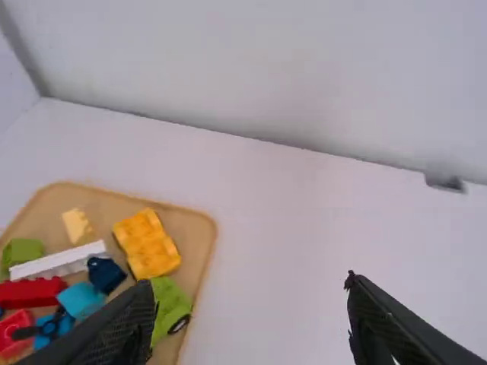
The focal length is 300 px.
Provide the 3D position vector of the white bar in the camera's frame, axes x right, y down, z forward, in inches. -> (-8.3, 3.4, 13.0)
